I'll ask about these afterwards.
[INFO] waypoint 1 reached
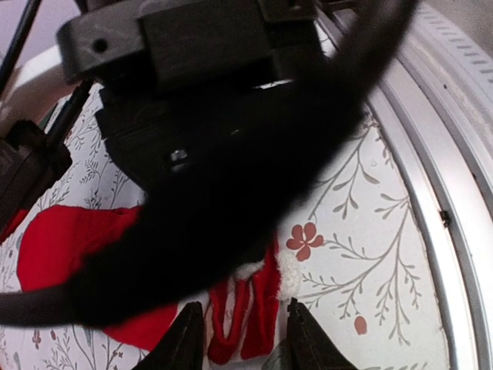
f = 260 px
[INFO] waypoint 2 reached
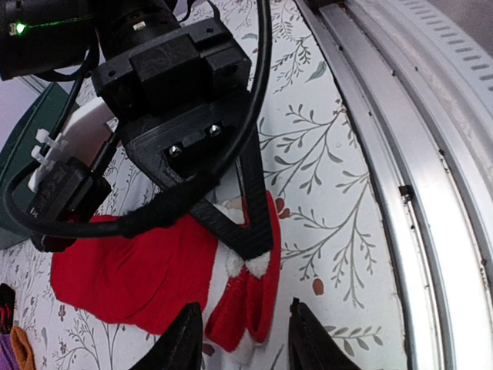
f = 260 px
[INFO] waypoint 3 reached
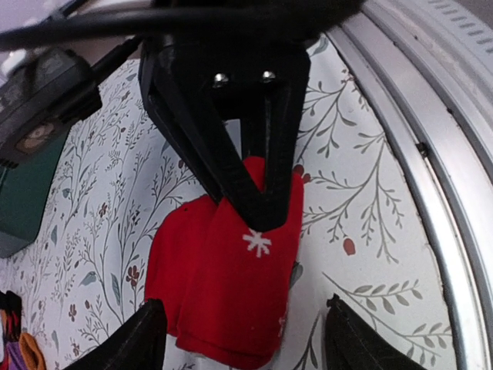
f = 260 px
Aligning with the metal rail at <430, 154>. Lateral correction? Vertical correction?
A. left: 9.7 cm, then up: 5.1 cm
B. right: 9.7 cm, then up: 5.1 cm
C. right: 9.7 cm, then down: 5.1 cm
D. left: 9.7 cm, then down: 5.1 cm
B
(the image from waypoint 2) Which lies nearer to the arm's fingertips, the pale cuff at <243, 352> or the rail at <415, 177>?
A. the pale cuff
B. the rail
A
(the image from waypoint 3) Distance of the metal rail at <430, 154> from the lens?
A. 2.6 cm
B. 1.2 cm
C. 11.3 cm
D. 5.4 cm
C
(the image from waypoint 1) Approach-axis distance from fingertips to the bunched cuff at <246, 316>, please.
0.8 cm.
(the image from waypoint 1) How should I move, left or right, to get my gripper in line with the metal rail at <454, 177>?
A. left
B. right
B
